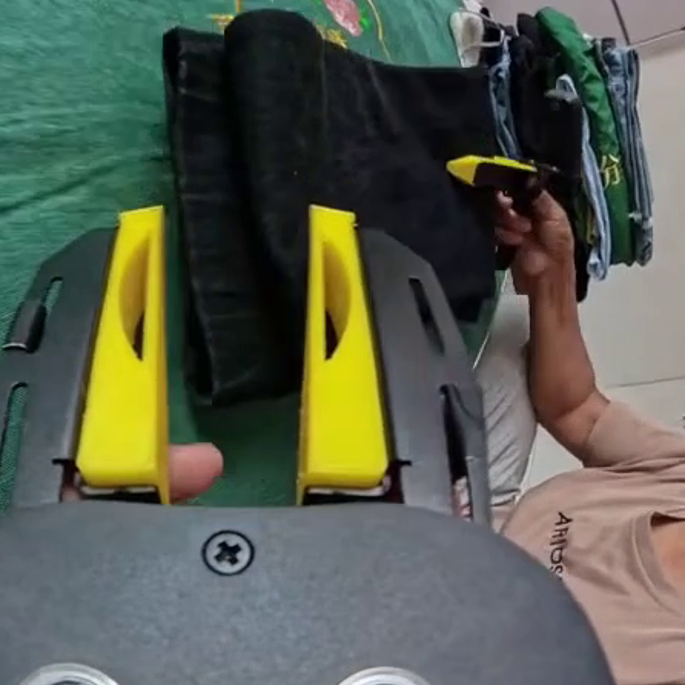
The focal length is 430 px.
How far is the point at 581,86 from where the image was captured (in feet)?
2.493

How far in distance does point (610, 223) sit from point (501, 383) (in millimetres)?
449

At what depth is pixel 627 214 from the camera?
0.858 metres

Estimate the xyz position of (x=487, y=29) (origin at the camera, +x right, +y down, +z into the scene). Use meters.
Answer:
(0.400, -0.719, 0.855)

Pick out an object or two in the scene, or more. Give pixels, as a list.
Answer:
- black pants [312, 165]

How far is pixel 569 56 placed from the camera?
73.5 centimetres

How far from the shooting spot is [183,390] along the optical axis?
8.84 inches

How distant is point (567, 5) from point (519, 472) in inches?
115.05

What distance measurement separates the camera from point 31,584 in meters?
0.045

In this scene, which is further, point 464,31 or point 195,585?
point 464,31

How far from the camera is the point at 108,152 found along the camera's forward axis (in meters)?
0.189

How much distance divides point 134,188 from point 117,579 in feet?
0.687

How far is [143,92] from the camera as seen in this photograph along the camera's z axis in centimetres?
20.3

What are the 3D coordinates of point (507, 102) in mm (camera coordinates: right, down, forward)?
(411, -521, 876)

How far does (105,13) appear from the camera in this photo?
0.572 feet

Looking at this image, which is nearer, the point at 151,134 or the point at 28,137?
the point at 28,137

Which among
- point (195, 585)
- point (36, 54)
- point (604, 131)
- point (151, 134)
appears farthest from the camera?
point (604, 131)

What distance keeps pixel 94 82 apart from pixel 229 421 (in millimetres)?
216
